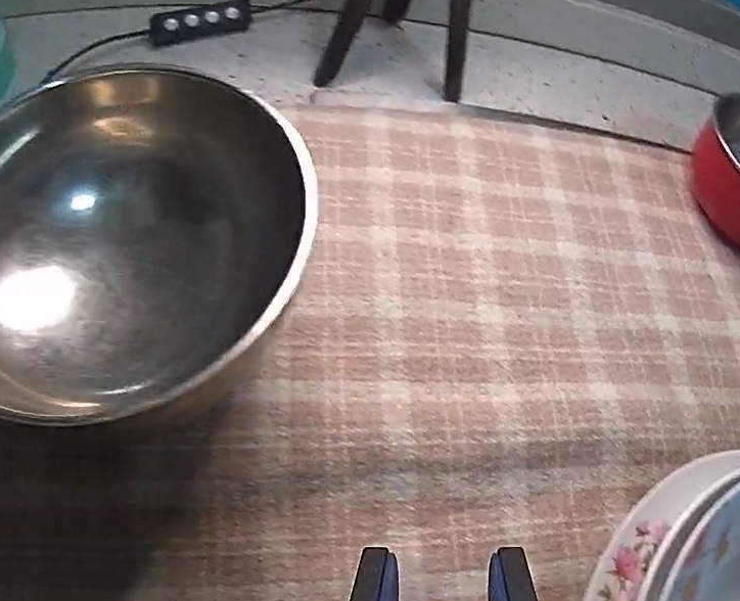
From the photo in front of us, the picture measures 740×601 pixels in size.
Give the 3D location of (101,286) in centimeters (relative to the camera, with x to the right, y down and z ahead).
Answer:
(-10.0, -0.8, 22.0)

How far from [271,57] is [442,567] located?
1.075 feet

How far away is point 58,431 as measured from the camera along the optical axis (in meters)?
0.157

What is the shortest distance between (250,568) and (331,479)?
0.147 ft

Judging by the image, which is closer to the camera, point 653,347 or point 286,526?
point 286,526

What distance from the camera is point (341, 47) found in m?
0.362

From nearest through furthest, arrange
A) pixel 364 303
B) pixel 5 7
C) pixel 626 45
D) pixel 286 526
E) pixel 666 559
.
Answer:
pixel 666 559, pixel 286 526, pixel 364 303, pixel 5 7, pixel 626 45

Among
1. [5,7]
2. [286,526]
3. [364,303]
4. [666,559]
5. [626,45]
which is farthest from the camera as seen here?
[626,45]

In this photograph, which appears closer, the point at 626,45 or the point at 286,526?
the point at 286,526

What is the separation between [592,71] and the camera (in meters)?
0.456

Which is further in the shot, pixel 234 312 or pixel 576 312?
pixel 576 312

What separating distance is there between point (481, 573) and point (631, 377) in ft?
0.385

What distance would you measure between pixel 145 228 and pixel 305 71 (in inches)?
8.10

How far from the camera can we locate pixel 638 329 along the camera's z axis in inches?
11.29

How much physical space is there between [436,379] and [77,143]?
17.4cm

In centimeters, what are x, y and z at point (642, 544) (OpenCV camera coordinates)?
(10.1, 8.9, 20.6)

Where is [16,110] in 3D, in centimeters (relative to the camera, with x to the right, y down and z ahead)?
(-13.5, -7.7, 20.6)

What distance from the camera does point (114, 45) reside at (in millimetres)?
381

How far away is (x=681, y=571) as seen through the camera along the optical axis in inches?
6.82

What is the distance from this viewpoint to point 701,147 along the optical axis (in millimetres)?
325

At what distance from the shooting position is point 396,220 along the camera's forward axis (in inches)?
11.61

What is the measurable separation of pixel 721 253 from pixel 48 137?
1.147 ft

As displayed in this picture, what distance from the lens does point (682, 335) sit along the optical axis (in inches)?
11.35
